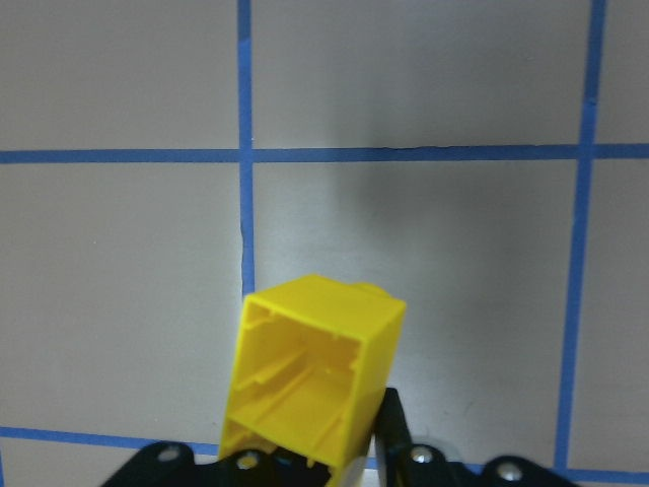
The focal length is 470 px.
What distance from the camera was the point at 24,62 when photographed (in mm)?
362

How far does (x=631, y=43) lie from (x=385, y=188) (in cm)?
18.7

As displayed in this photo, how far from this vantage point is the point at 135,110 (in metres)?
0.357

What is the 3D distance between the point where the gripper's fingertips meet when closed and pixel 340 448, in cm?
4.3

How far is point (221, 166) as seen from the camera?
1.166 ft

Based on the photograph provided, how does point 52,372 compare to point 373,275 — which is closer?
point 373,275

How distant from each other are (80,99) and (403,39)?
0.247 meters

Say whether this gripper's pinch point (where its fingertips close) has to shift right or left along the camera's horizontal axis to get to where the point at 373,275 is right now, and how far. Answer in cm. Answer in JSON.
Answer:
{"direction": "right", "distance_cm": 2.3}

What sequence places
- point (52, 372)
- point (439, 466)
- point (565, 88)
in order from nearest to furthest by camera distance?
point (439, 466)
point (565, 88)
point (52, 372)

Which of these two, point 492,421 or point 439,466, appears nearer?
point 439,466

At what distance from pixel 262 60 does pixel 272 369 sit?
255 mm

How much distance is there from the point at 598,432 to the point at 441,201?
21.0 cm

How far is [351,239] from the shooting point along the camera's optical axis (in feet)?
1.155

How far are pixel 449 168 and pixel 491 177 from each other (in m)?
0.030

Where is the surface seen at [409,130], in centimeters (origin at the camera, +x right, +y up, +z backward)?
(5.8, 8.2, -33.5)

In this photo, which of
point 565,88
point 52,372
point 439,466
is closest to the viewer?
point 439,466

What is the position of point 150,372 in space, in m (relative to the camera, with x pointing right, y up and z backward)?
(-0.145, -0.105, -0.387)

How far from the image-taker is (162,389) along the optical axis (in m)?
0.388

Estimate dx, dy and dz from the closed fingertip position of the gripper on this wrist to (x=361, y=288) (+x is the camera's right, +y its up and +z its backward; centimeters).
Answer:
(0.0, 4.2, -0.8)

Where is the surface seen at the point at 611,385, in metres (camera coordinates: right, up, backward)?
(0.209, -0.102, -0.344)

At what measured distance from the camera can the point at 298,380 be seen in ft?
0.565

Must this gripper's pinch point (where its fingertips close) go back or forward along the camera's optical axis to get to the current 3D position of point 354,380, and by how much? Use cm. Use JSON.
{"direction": "back", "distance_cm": 3.4}

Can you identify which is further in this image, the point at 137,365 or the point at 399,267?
the point at 137,365

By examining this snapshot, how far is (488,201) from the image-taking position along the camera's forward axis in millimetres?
336

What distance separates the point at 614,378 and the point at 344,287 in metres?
0.285

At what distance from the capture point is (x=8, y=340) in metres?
0.399

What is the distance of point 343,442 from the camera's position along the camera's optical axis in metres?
0.122
